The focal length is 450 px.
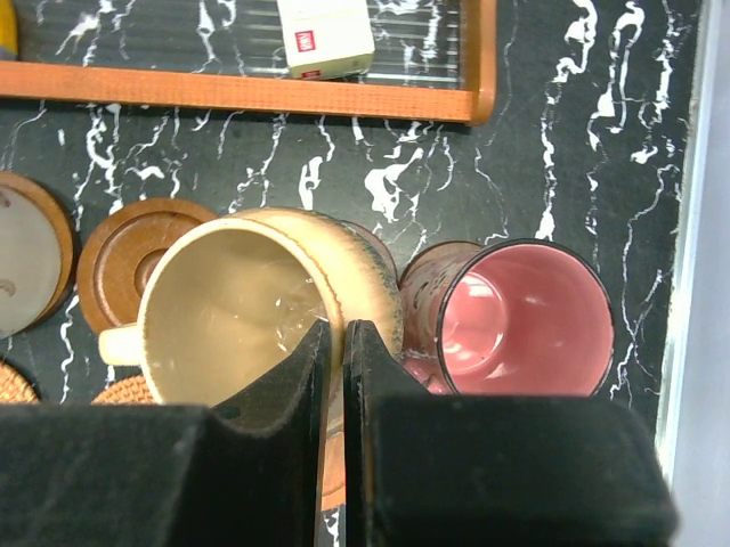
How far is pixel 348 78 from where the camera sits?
0.32 m

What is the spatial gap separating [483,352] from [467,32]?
22.9cm

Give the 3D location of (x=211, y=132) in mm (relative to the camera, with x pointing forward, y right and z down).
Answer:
(309, -107, -100)

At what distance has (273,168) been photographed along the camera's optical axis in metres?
0.31

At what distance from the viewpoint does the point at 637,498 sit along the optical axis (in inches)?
1.16

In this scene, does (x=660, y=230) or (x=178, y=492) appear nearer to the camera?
(x=178, y=492)

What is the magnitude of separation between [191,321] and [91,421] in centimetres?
16.4

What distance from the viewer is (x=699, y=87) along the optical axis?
0.35 metres

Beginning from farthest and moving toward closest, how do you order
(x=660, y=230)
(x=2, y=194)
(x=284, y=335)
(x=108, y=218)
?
1. (x=660, y=230)
2. (x=108, y=218)
3. (x=2, y=194)
4. (x=284, y=335)

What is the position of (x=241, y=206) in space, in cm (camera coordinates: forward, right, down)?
(31.0, -8.6, -4.9)

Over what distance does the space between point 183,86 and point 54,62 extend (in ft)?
0.31

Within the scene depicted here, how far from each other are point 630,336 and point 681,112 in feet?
0.60

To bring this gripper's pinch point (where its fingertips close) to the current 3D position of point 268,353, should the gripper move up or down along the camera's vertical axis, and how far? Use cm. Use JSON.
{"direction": "down", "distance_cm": 2.0}

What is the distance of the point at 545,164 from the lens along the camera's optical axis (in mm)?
337

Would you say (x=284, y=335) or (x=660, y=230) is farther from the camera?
(x=660, y=230)

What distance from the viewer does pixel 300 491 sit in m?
0.07

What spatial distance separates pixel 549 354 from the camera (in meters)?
0.25

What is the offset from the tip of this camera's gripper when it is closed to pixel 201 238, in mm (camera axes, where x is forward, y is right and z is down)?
(15, -52, -31)

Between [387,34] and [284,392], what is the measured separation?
31.4 centimetres

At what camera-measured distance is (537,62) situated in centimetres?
33.9

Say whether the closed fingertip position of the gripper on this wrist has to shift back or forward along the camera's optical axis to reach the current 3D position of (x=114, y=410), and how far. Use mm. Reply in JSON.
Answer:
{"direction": "back", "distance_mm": 117}

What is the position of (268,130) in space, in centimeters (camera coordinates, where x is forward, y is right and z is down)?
(31.4, -6.8, -10.3)

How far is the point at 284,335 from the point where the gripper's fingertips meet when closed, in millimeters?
79

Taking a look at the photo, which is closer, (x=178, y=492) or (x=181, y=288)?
(x=178, y=492)

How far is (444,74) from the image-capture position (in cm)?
32.9

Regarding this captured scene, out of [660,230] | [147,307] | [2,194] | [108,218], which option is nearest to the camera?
[147,307]

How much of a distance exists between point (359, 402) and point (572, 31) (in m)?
0.37
